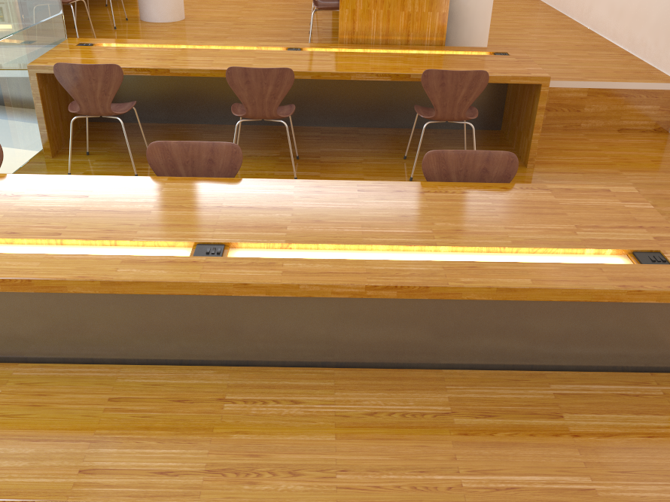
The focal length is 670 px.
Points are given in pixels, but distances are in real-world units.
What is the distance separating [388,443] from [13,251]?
1.32 m

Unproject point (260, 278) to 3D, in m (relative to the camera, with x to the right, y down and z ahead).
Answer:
(-0.22, 0.08, 1.98)

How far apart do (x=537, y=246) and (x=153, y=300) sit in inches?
48.7

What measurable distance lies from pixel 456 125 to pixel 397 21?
88cm

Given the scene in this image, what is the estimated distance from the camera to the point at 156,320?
2.04 metres

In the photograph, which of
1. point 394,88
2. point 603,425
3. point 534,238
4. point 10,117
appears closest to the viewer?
point 603,425

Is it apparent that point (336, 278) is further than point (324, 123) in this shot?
No

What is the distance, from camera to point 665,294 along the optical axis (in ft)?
6.57

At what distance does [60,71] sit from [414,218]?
246 cm

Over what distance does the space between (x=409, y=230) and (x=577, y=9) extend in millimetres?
5716

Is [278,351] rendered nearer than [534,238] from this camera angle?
Yes

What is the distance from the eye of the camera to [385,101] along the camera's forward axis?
4877mm

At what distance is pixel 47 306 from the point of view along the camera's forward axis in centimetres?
201

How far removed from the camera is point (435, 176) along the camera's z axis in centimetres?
272

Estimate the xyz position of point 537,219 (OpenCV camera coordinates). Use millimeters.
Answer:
(719, -112, 2371)

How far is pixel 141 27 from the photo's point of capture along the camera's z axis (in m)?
6.09

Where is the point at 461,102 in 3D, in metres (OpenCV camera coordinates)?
(0.74, -0.87, 3.91)

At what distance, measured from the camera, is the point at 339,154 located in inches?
177

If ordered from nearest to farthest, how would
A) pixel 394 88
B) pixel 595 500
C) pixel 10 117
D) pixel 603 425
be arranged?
pixel 595 500
pixel 603 425
pixel 10 117
pixel 394 88

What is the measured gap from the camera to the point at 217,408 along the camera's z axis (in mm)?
1945

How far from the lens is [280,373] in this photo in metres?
2.09

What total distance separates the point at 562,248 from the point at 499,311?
35 cm

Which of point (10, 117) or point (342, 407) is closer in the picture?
point (342, 407)
